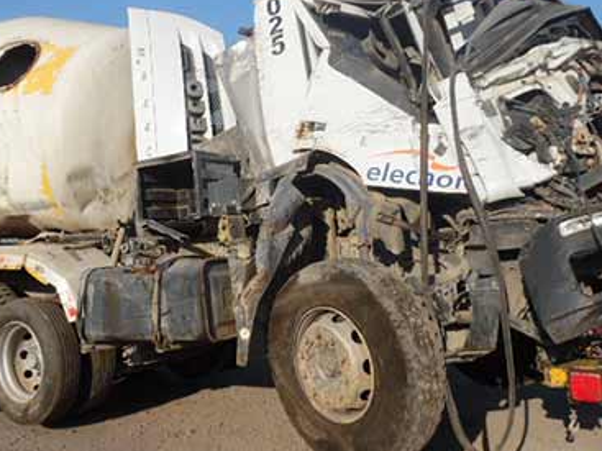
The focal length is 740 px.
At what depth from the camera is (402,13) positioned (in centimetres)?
482

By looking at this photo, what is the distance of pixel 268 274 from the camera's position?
4.61m

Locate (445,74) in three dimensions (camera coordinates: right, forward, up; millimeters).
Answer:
(860, 4547, 907)

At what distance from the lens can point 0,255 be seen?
591 cm

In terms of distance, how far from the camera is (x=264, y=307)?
489 centimetres

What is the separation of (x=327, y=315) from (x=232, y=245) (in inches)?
43.3

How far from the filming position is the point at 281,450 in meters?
5.08

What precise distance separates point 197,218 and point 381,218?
1.74 meters

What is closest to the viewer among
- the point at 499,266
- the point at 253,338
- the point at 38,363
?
the point at 499,266

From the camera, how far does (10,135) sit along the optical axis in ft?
20.3

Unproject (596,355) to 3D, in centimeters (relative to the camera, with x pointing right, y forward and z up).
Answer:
(171, 451, -75)

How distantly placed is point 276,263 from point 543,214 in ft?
5.19

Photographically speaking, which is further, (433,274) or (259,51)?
(259,51)

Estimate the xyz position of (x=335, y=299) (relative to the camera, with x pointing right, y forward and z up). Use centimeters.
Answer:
(19, 414, -41)

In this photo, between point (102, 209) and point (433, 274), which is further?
point (102, 209)

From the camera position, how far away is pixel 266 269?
4606 millimetres

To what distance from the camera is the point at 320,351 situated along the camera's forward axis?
14.0ft

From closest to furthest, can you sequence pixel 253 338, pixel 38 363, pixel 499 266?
pixel 499 266, pixel 253 338, pixel 38 363

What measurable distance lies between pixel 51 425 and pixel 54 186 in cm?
196

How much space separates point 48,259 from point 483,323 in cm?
334

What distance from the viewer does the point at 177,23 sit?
6366 millimetres

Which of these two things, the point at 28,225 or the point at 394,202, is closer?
the point at 394,202

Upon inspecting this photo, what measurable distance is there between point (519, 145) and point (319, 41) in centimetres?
158
